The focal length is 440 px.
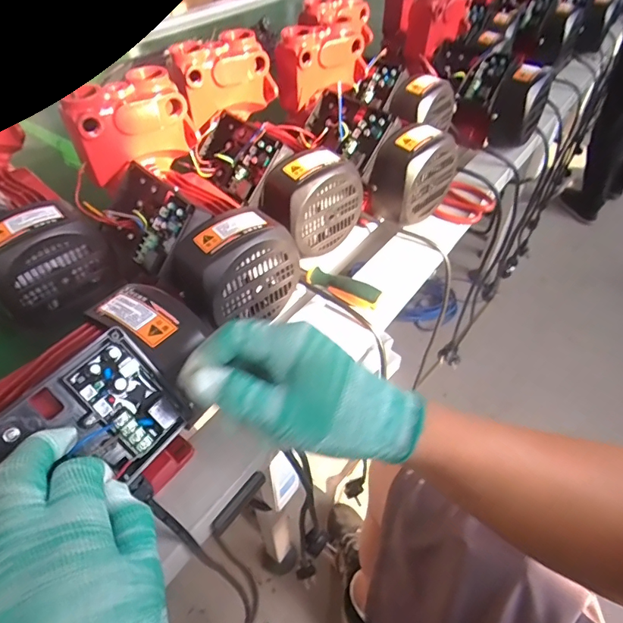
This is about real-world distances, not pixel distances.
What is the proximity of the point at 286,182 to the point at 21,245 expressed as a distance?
0.874 feet

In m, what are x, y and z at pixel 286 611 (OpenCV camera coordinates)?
(-0.052, 0.637, 0.935)

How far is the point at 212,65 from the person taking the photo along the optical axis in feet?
1.691

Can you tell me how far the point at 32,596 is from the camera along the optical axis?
202mm

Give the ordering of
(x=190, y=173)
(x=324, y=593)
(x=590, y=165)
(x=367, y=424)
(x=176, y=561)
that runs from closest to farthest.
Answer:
1. (x=367, y=424)
2. (x=176, y=561)
3. (x=190, y=173)
4. (x=324, y=593)
5. (x=590, y=165)

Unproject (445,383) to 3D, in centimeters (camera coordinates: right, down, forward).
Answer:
(39.6, 21.4, 130.1)

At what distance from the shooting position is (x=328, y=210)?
51.2 cm

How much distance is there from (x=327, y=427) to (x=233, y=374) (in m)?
0.067

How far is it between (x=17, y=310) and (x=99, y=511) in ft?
0.921

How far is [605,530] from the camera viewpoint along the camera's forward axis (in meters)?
0.281

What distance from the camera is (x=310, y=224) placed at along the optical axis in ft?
1.697

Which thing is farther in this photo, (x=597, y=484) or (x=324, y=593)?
(x=324, y=593)

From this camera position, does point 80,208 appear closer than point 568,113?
Yes

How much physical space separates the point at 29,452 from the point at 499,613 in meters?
0.426

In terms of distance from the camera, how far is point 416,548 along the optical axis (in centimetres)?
50.9

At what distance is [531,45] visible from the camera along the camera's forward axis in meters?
1.048

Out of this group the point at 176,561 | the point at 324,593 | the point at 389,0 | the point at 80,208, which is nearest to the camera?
the point at 176,561

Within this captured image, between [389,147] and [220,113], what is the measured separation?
212 mm

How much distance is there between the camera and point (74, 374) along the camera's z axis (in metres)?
0.291

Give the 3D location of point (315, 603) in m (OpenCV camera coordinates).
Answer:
(0.009, 0.617, 0.930)

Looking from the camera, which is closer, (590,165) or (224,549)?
(224,549)

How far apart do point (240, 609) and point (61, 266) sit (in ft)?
2.752

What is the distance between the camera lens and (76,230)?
0.437 metres
